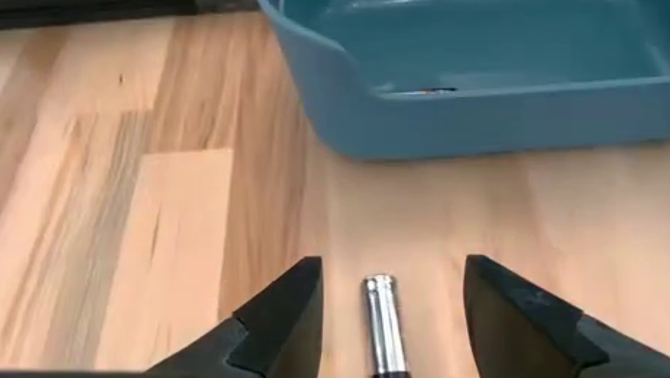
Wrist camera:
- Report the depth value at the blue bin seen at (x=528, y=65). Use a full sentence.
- The distance between the lens and the blue bin seen at (x=528, y=65) is 24 cm.
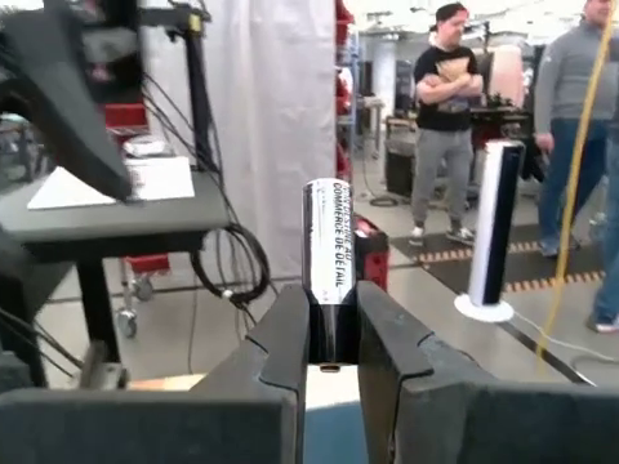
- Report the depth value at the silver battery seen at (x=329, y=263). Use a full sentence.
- The distance between the lens and the silver battery seen at (x=329, y=263) is 11 cm.
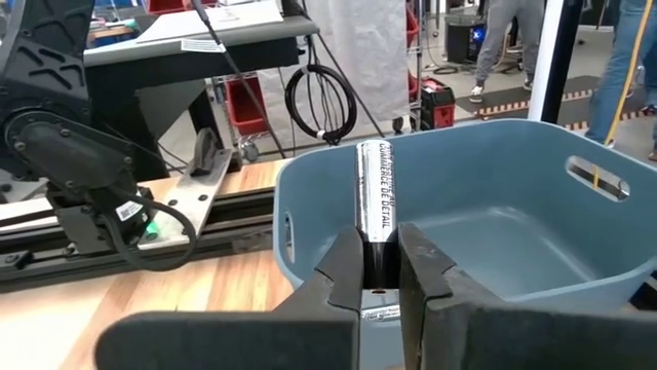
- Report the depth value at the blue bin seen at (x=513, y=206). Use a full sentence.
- The distance between the lens and the blue bin seen at (x=513, y=206) is 27 cm.
